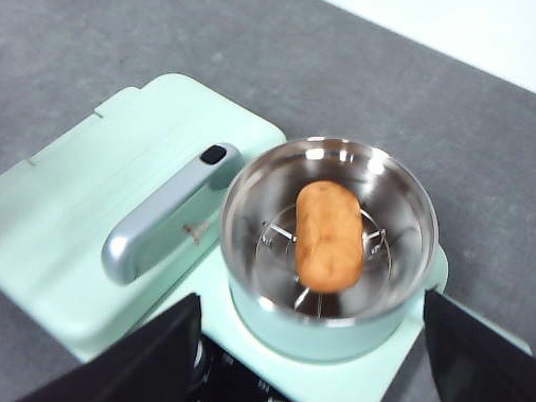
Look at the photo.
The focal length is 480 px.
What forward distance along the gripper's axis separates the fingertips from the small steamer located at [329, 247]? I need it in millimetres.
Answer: 191 millimeters
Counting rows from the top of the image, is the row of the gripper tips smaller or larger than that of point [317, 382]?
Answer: Smaller
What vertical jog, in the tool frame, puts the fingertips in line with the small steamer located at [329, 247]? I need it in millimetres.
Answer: Down 83 millimeters
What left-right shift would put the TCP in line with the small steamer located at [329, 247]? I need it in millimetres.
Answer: Right 12 millimeters
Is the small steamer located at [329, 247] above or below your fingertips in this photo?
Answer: Above
